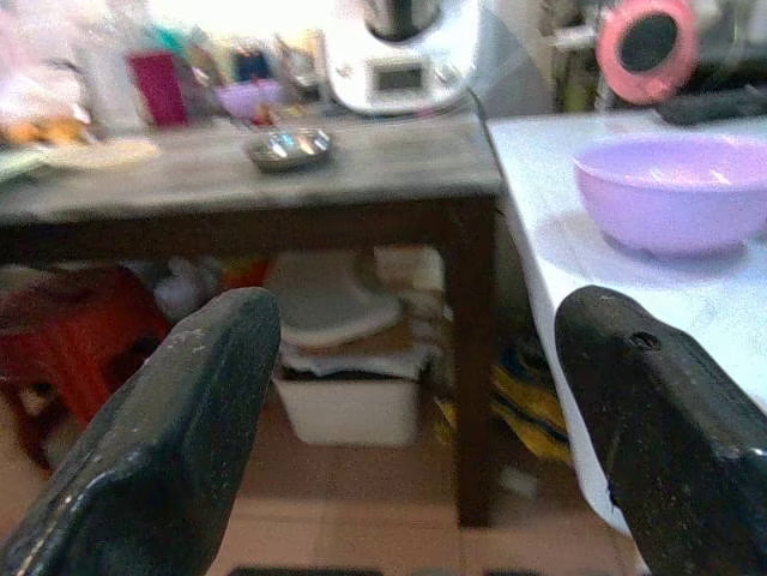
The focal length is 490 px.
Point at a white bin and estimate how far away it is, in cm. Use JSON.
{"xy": [368, 413], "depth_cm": 101.3}
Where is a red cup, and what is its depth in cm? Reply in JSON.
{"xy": [152, 69], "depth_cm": 101.7}
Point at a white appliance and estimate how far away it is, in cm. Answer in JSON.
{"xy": [420, 72], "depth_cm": 86.5}
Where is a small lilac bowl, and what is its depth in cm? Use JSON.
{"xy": [651, 209], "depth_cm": 30.7}
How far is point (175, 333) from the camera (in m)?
0.078
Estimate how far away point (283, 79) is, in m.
1.058
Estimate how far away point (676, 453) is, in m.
0.064
